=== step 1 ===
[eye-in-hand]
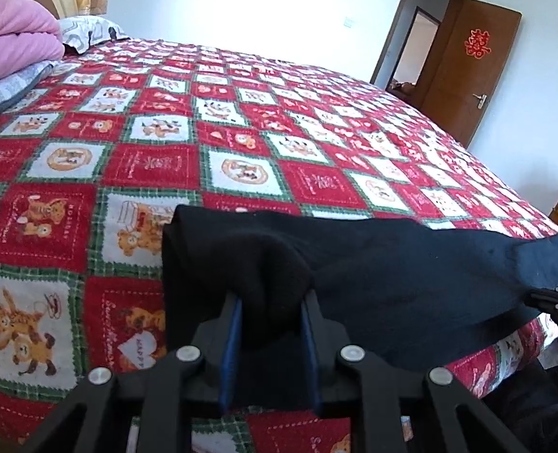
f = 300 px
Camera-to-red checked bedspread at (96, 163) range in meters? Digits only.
0.250
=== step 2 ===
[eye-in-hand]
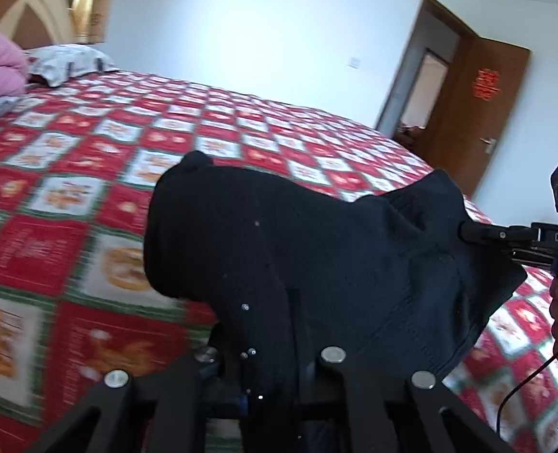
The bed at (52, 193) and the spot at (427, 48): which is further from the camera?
spot at (427, 48)
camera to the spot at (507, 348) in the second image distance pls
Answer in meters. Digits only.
0.279
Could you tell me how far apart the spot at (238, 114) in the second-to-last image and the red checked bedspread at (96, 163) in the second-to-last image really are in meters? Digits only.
0.292
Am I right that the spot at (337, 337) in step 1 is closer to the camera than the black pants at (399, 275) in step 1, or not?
yes
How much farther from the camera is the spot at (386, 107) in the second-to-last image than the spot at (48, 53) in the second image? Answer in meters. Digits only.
0.508
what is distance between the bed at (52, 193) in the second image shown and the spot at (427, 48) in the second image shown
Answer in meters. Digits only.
5.161
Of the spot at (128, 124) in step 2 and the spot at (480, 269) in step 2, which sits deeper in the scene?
spot at (128, 124) in step 2
